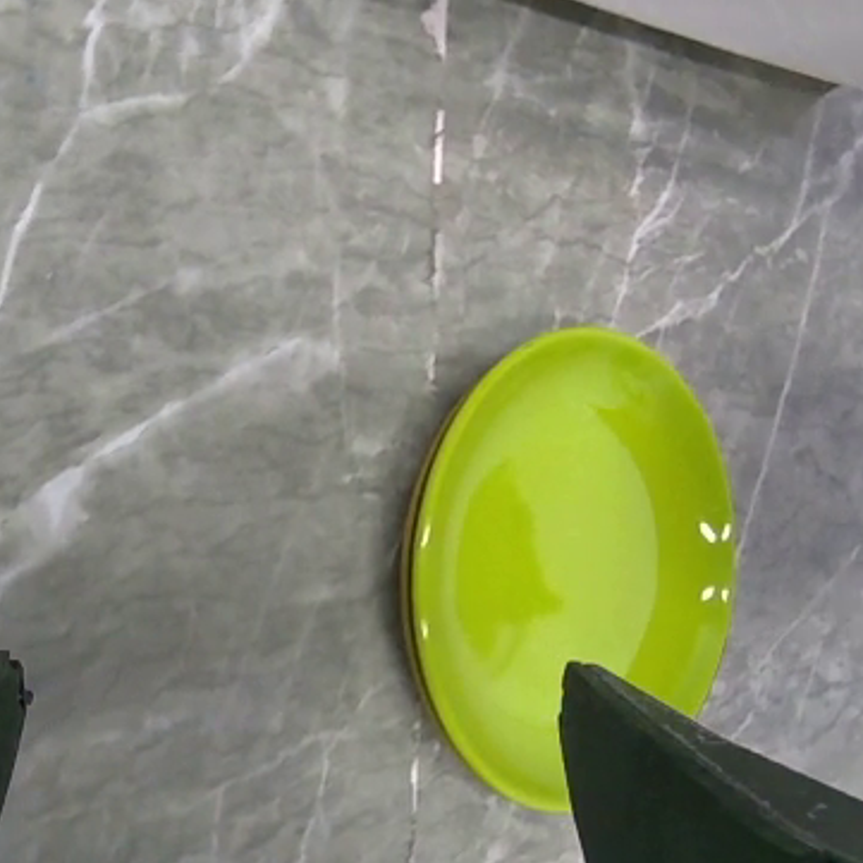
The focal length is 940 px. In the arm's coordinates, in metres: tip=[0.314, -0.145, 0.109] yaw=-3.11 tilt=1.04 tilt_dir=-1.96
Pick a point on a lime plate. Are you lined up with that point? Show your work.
Lime plate: pixel (572, 512)
Spot straight below the gripper: (82, 645)
Gap right in the picture ≈ 0.160 m
Gap up in the picture ≈ 0.041 m
Picture right, in the arm's axes = (cos(yaw), sin(yaw)) = (cos(-3.11), sin(-3.11)) = (-1.000, -0.032)
Picture up, in the arm's axes = (-sin(yaw), cos(yaw)) = (0.032, -1.000)
Move = gap right × picture right + gap up × picture up = 0.160 × (-1.000, -0.032) + 0.041 × (0.032, -1.000) = (-0.159, -0.046) m
Goal = tip + move = (0.314, -0.145) + (-0.159, -0.046) = (0.155, -0.191) m
Length of the move = √((-0.159)² + (-0.046)²) = 0.166 m
Lined up (within 0.02 m)? 0.166 ≥ 0.02, so no
